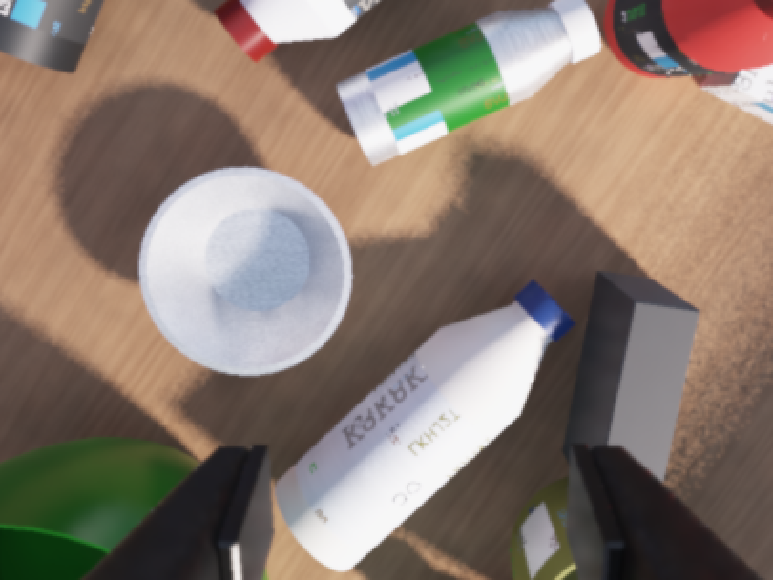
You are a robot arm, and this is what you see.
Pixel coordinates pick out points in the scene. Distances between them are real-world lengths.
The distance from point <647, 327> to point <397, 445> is 5 inches.
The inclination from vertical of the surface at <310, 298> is 31 degrees.
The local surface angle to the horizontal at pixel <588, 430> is 90 degrees.
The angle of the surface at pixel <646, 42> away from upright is 0 degrees.
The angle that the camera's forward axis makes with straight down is 13 degrees.
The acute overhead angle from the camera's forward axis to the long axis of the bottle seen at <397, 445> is 44 degrees.
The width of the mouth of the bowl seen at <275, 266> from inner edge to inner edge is 4 inches.
